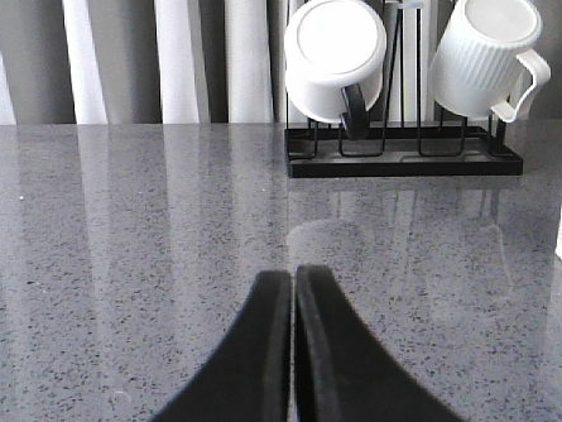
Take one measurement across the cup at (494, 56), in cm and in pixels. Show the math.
True span ≈ 9.6 cm
Edge pixels: (444, 35), (548, 79)
Apparent span = sqrt((548 - 444)^2 + (79 - 35)^2) = 113 px
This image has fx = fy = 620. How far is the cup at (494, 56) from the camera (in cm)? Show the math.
Depth = focal length * true span / apparent span = 620 * 9.6 / 113 = 52.7 cm
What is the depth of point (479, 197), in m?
0.53
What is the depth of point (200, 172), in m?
0.59
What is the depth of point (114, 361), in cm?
31.6
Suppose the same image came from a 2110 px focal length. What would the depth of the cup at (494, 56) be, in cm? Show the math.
Depth = focal length * true span / apparent span = 2110 * 9.6 / 113 = 179.3 cm
